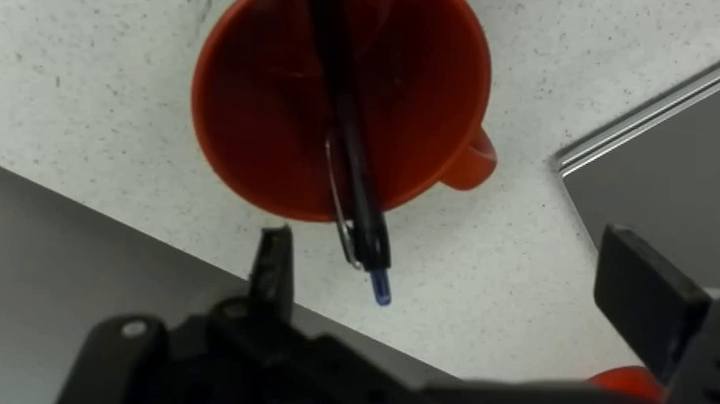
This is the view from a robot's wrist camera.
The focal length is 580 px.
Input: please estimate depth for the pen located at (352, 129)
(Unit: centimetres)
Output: 17.9 cm.
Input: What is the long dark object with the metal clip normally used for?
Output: It is used for writing.
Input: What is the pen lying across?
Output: The red mug
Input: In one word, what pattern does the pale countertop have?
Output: Speckled
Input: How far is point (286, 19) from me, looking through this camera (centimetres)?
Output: 23.0 cm.
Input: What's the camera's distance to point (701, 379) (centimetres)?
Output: 9.2 cm.
